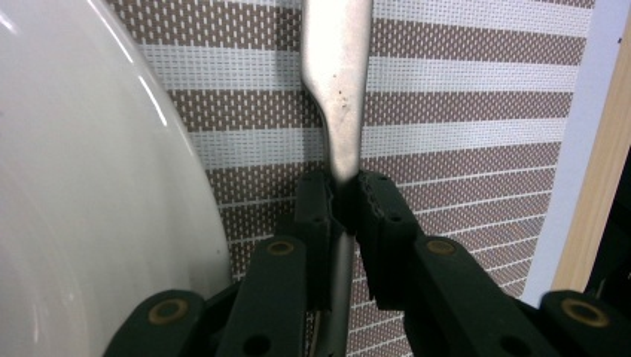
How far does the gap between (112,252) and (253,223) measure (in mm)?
46

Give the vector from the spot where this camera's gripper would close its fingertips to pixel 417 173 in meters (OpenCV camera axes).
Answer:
(0.031, -0.010, 0.014)

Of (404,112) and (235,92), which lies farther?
(404,112)

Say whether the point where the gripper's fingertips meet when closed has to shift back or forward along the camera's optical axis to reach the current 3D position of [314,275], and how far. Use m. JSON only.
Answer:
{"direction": "back", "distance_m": 0.037}

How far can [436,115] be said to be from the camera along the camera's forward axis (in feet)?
0.395

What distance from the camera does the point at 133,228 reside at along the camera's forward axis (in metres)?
0.065

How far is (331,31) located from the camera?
3.02 inches

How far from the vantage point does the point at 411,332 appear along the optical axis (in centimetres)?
7.2

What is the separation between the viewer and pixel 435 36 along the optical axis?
0.110 m

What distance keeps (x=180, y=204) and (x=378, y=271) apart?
46 mm

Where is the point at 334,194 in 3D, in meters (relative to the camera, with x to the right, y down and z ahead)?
(0.006, 0.004, 0.090)

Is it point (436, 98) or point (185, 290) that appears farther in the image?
point (436, 98)

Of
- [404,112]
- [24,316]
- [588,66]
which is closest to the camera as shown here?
[24,316]

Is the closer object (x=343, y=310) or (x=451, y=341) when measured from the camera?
(x=451, y=341)

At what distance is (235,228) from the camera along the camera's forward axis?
10.6 cm

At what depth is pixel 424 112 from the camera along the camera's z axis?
0.118 m

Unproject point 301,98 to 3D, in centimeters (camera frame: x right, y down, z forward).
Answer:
(-0.4, -2.5, 10.0)

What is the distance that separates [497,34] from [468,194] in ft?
0.209

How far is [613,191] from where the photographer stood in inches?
8.50

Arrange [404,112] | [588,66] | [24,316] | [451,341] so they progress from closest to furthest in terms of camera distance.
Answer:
[451,341], [24,316], [404,112], [588,66]

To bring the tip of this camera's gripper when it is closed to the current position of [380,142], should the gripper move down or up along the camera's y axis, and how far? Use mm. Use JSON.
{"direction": "up", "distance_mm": 21}

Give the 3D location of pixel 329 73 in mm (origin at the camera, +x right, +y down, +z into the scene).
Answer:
(4, -26, 80)

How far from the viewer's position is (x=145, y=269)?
0.203 feet

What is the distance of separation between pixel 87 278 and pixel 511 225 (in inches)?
6.75

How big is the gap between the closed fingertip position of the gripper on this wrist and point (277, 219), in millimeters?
22

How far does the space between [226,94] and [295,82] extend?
0.021 metres

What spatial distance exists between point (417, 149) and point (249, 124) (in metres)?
0.064
